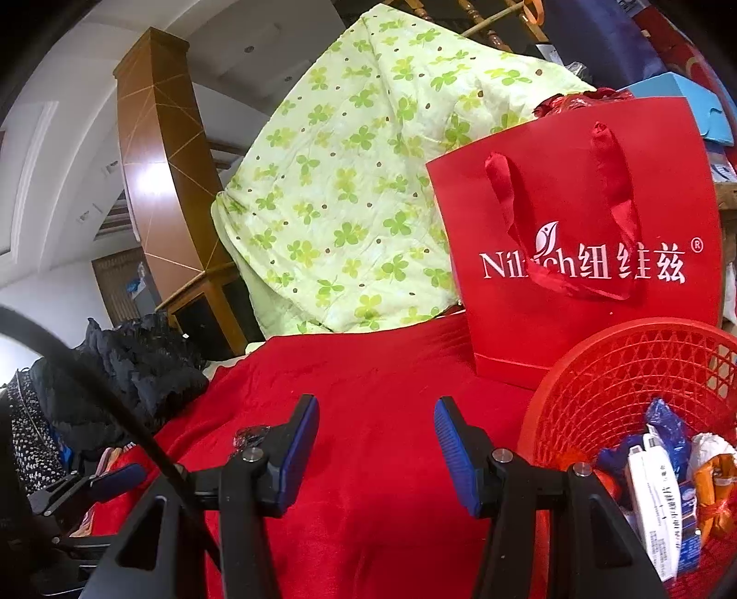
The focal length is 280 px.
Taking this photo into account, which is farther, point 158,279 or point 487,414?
point 158,279

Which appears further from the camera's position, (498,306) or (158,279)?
(158,279)

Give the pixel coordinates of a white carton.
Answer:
[653,502]

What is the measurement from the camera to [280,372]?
2.455 ft

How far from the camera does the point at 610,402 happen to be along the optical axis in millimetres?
181

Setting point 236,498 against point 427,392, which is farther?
point 427,392

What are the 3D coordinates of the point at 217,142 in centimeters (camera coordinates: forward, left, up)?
(262.6, 197.1, 230.7)

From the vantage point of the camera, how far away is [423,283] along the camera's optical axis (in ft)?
2.986

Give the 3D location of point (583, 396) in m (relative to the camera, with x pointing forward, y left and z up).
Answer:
(0.178, -0.171, -0.059)

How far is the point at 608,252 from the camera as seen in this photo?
0.197 m

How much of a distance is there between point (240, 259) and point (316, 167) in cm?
51.1

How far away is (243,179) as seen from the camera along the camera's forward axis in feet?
3.495

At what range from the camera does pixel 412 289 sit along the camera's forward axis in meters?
0.914

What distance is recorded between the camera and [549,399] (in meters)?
0.156

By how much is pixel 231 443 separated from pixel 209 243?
91.6 centimetres

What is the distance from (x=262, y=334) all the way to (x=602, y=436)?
4.231 ft

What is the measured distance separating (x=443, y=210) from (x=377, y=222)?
682 millimetres

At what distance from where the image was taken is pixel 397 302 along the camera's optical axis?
0.912 m
